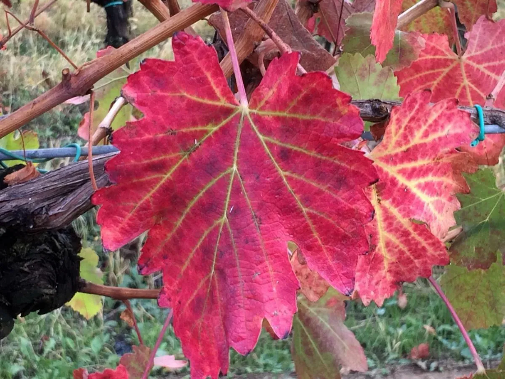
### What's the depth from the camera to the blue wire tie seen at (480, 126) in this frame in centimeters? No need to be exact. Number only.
43

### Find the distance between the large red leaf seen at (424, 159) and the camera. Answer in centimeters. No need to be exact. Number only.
40

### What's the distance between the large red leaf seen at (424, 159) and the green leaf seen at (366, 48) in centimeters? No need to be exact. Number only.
18

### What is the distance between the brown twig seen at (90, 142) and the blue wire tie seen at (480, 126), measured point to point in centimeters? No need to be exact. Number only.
22

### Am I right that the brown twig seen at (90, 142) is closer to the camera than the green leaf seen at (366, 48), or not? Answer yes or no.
yes

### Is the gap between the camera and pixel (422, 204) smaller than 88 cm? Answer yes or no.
yes

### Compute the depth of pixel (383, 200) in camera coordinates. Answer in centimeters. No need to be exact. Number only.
41

